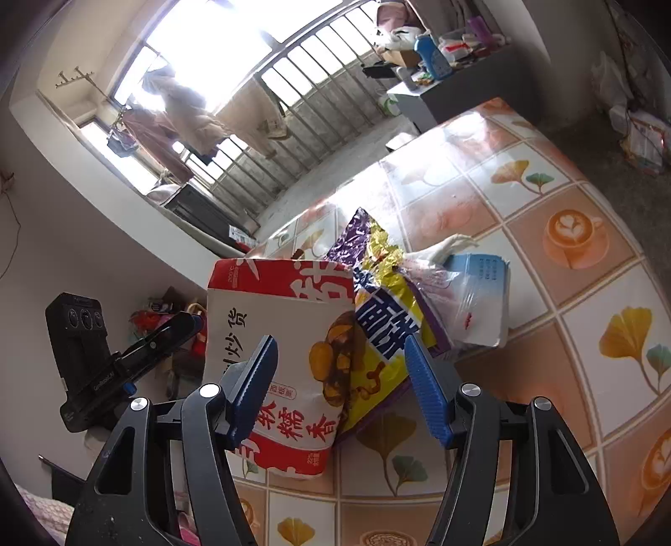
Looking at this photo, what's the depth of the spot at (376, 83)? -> The camera is 1.747 metres from the spot at (376, 83).
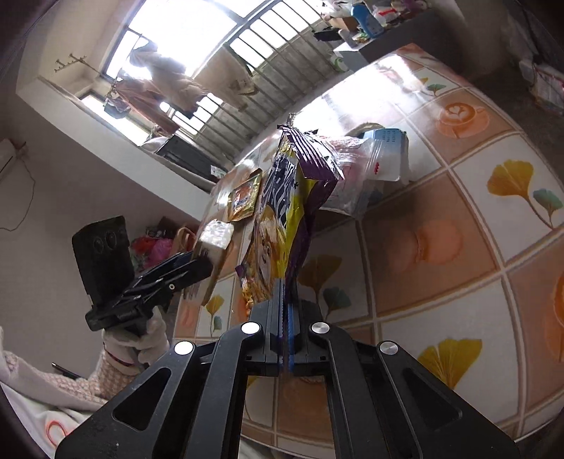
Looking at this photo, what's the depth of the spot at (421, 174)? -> The camera is 0.174 metres from the spot at (421, 174).
